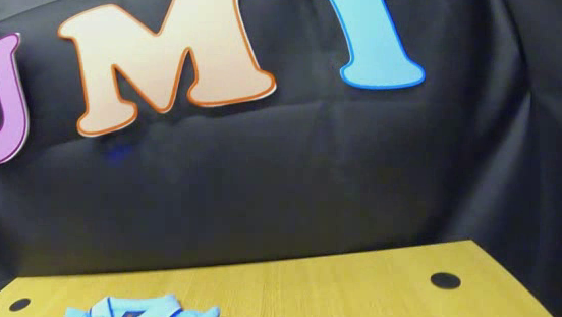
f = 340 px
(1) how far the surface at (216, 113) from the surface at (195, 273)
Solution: The 3D distance between the surface at (216, 113) and the surface at (195, 273) comes to 0.337 m.
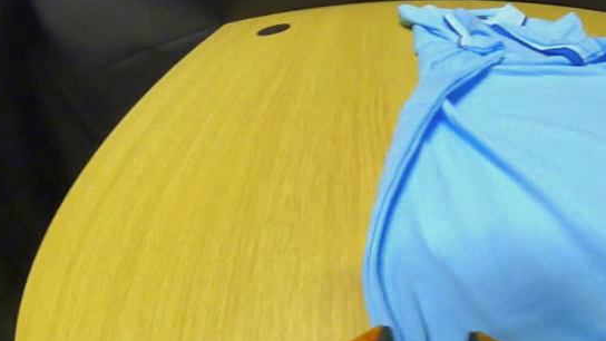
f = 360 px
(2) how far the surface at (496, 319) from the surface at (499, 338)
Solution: The 3D distance between the surface at (496, 319) and the surface at (499, 338) comes to 0.010 m.
